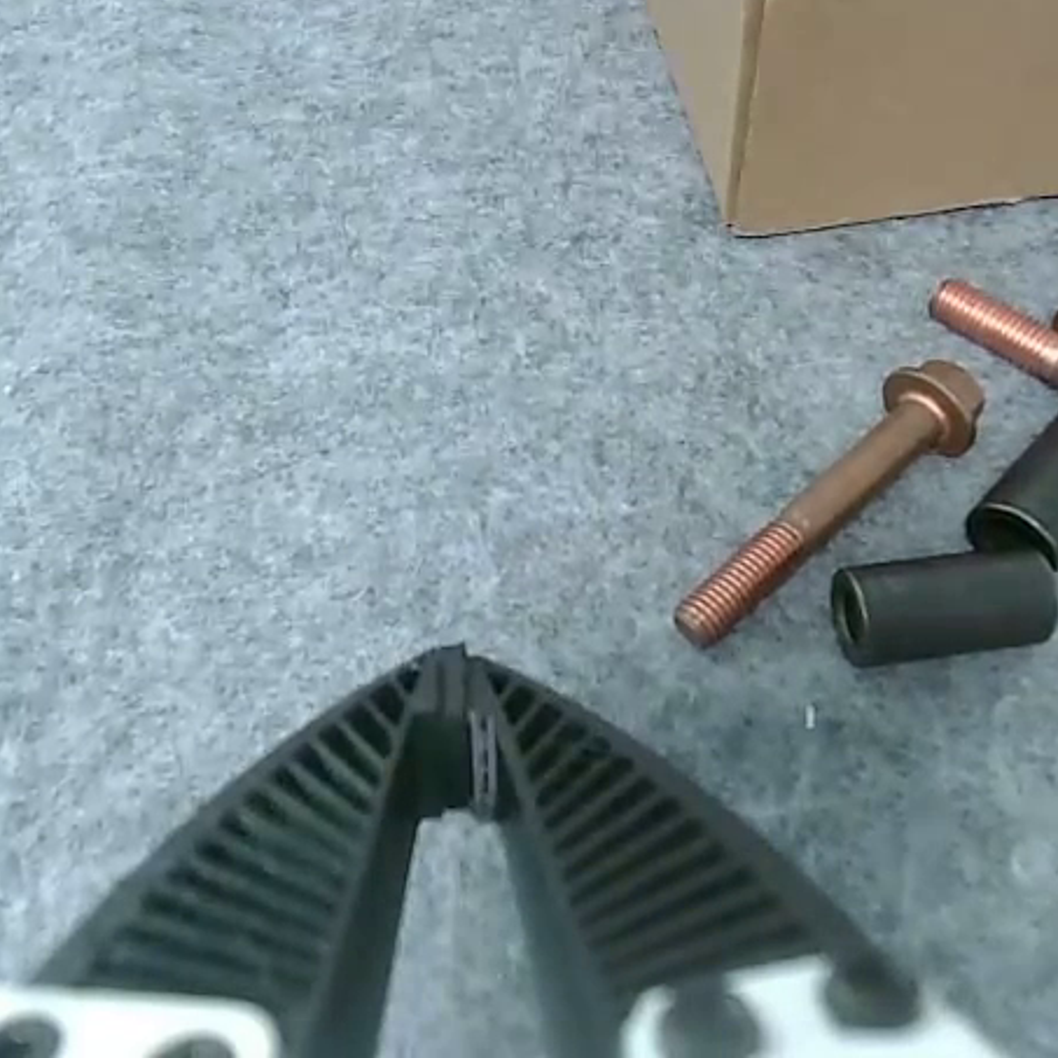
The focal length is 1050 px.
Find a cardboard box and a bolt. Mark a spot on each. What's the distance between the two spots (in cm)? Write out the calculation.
Cardboard box: at (1003, 75), depth ≈ 21.4 cm
Bolt: at (839, 507), depth ≈ 19.8 cm
Offset in the image plane ≈ 9.5 cm
Depth offset = 21.4 − 19.8 = 1.6 cm
Distance = √(offset in the image plane² + depth offset²) = √(9.5² + 1.6²) = 9.6 cm
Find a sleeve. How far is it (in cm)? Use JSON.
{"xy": [947, 610], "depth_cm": 17.8}
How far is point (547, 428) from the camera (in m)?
0.220
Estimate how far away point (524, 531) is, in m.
0.207
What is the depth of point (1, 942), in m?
0.172
